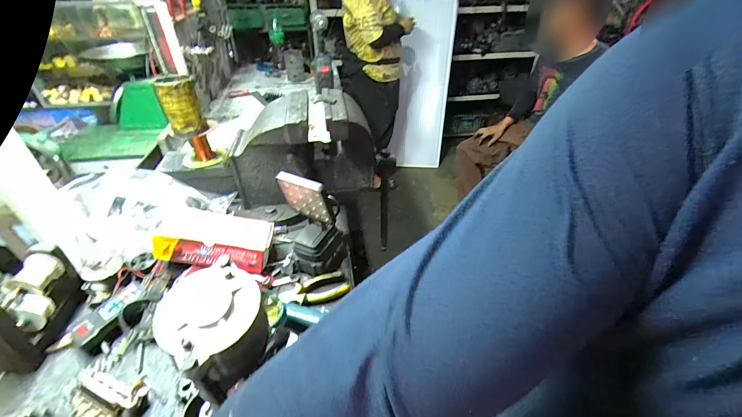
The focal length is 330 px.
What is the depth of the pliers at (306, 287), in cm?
64.7
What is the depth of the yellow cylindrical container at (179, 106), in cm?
71.3
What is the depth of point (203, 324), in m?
0.249
